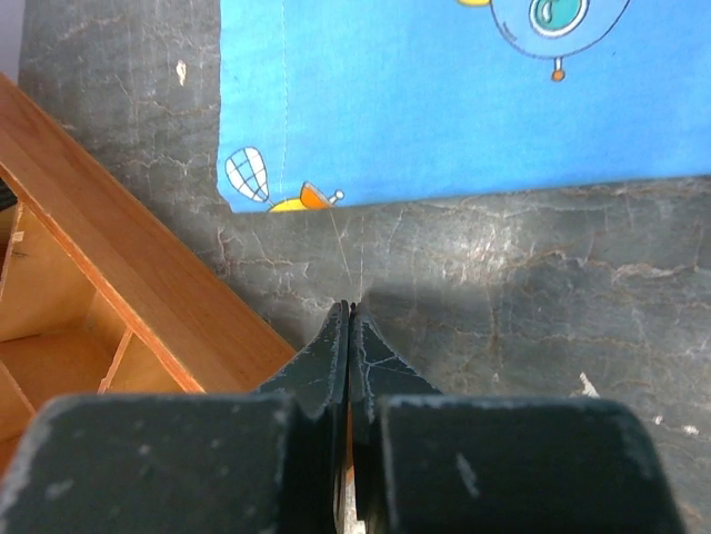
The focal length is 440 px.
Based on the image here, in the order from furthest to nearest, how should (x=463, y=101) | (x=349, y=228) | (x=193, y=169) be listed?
(x=193, y=169) > (x=349, y=228) > (x=463, y=101)

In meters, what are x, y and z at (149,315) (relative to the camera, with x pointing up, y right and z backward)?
(-0.016, -0.070, -0.147)

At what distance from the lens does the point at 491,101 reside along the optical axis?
0.119 meters

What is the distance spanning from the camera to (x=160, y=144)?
20.5cm

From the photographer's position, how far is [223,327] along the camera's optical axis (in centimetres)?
16.1

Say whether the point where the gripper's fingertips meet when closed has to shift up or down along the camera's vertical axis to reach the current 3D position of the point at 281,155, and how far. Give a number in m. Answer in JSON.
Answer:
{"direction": "up", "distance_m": 0.056}

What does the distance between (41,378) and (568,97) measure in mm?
250

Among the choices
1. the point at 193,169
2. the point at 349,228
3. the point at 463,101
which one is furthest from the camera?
the point at 193,169

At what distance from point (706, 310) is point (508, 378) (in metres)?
0.054

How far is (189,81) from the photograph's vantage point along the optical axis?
19.2 cm

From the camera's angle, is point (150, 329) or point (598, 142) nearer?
point (598, 142)

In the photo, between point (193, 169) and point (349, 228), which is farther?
point (193, 169)

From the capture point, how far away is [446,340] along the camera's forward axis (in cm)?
14.4

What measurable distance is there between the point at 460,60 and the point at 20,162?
0.190 m

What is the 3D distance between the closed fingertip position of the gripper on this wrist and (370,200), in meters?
0.041

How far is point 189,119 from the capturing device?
0.637 feet

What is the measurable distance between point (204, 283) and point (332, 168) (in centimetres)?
7.8

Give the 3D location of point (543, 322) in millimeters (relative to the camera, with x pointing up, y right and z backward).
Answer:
(-16, 56, -128)

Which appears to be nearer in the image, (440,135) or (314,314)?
(440,135)

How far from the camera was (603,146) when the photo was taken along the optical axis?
0.106 m

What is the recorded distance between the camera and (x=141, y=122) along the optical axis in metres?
0.211

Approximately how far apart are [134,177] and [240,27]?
0.100 m

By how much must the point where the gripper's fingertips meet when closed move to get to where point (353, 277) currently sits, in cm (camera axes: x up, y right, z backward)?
(1.3, 0.1, -1.0)

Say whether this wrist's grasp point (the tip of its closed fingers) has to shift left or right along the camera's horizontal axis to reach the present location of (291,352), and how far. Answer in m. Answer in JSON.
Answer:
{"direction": "left", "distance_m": 0.023}

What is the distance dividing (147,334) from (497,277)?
0.375 ft

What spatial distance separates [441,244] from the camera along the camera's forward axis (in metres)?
0.141

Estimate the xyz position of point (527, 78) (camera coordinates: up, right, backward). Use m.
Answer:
(0.050, 0.045, -0.114)
